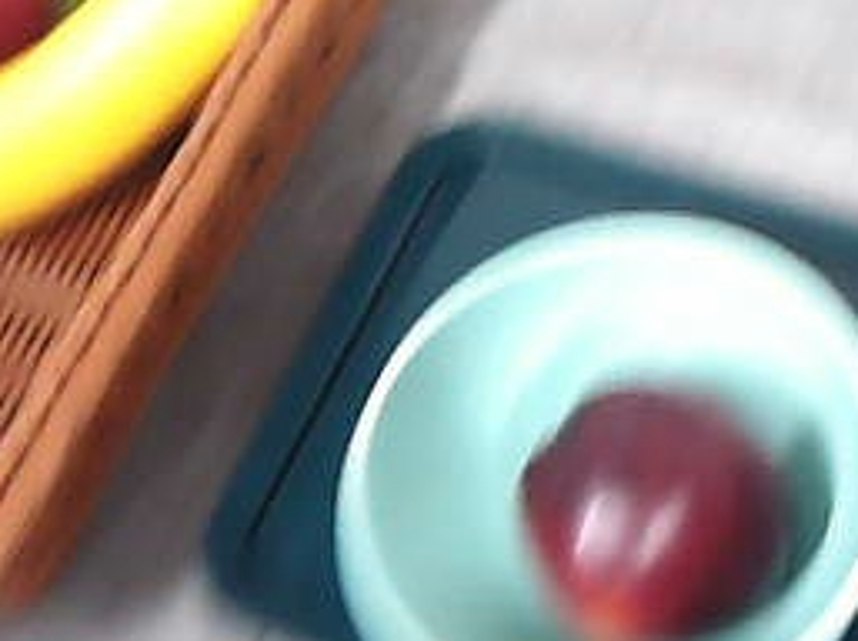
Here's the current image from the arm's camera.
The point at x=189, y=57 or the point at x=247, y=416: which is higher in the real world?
point at x=189, y=57
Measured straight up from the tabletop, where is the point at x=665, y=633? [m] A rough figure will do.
0.03
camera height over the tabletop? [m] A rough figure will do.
0.35
